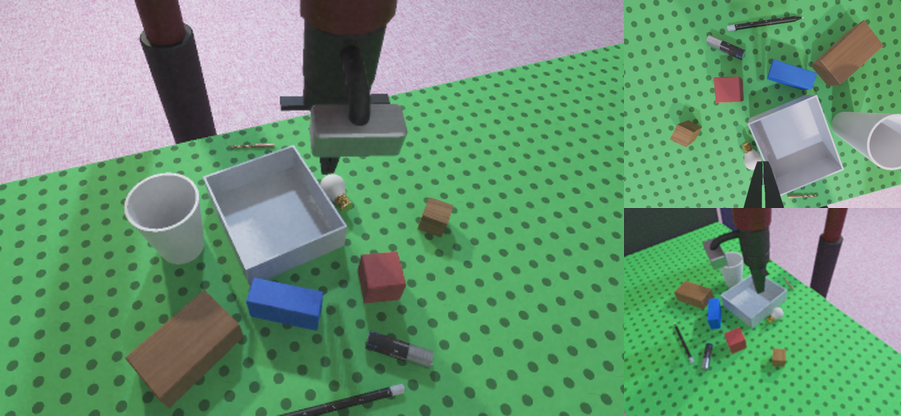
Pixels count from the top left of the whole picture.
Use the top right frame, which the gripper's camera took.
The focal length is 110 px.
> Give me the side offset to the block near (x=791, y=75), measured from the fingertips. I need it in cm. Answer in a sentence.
Compared with the fingertips, the block near (x=791, y=75) sits off to the side by 4.5cm to the right.
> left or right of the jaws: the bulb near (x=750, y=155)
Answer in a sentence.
The bulb near (x=750, y=155) lies to the gripper's left.
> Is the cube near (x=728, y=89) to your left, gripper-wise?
yes
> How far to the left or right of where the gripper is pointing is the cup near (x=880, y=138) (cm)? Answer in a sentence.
With respect to the gripper tips, the lateral displacement of the cup near (x=880, y=138) is 19.4cm to the right.
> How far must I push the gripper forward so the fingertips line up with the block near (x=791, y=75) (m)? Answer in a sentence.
Moving straight along its axis, the tool tip reaches the level of the block near (x=791, y=75) after 0.054m.
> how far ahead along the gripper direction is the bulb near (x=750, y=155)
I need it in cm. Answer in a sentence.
Looking down the gripper's axis, the fingertips are behind the bulb near (x=750, y=155) by 7.5cm.
